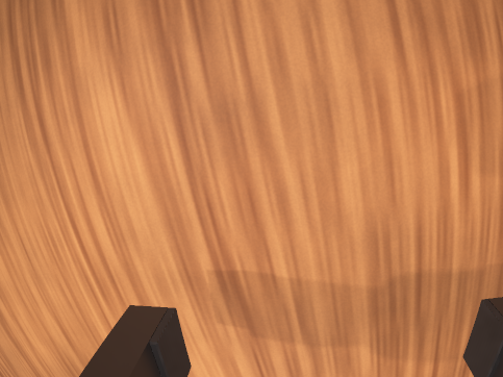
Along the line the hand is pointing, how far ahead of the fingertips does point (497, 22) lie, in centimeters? roughly 2.5 centimeters
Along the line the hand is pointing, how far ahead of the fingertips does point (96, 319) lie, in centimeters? roughly 2.9 centimeters
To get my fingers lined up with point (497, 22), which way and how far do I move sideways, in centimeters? right by 5.5 centimeters
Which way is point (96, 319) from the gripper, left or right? left
